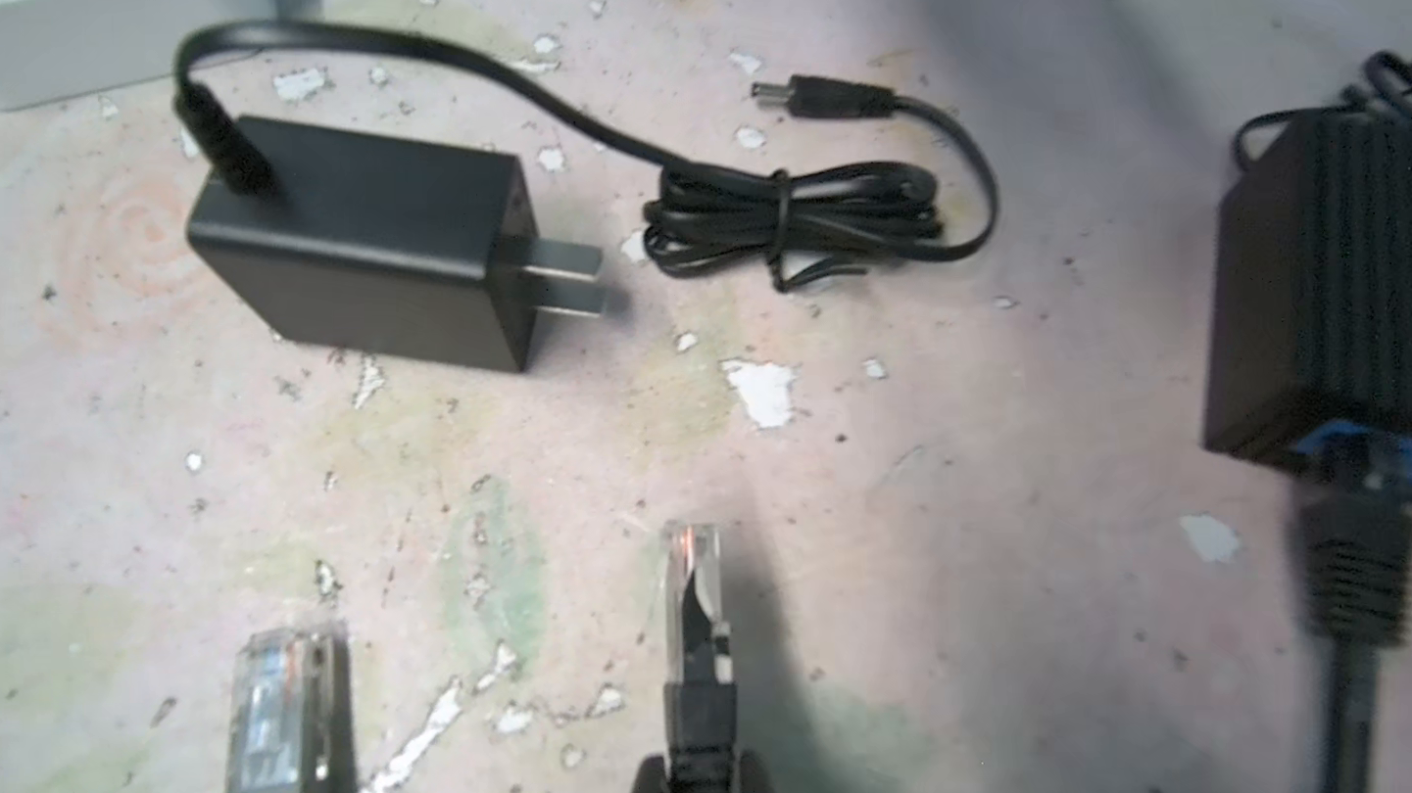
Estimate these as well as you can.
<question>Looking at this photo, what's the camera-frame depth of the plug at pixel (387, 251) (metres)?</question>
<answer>Depth: 0.106 metres.</answer>
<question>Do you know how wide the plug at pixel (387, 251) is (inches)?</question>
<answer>About 1.5 inches, judging by the image.</answer>
